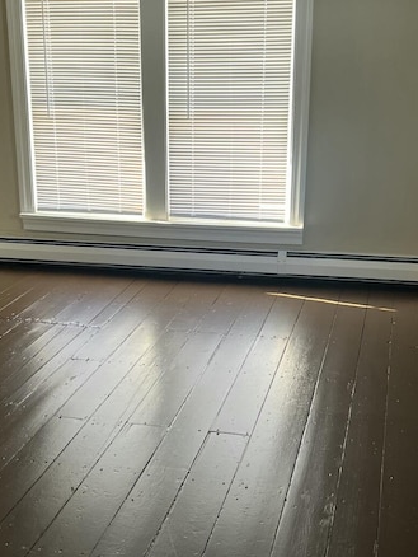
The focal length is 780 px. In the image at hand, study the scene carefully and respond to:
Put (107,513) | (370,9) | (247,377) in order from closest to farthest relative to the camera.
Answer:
1. (107,513)
2. (247,377)
3. (370,9)

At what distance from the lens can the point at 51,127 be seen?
468cm

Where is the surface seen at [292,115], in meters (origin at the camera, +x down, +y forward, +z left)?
(-0.90, 4.34, -0.46)

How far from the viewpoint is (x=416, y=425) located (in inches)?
112

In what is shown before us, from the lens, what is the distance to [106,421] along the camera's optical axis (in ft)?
9.38

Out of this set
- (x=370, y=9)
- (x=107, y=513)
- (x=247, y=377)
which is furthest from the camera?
(x=370, y=9)

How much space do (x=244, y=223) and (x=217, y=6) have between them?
1.21 metres

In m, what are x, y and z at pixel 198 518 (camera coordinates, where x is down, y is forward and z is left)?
(0.70, 2.28, 0.03)

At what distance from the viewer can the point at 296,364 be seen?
338 centimetres

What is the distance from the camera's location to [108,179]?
4.70 meters

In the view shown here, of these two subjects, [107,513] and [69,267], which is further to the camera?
[69,267]

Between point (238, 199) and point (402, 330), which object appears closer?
point (402, 330)

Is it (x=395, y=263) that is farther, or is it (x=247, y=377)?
(x=395, y=263)

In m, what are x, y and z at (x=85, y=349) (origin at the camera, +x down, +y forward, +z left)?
(0.32, 3.53, 0.56)

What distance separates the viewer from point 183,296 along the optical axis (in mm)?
4279

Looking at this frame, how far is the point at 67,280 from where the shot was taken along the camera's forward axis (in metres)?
4.59

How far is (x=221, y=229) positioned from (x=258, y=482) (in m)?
2.29

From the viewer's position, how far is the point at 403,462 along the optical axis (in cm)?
261

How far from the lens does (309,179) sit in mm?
4438

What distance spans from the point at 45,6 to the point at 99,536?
10.9 feet

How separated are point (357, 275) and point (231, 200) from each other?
2.76 ft

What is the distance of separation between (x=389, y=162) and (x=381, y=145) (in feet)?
0.33

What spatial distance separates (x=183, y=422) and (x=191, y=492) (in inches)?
18.4
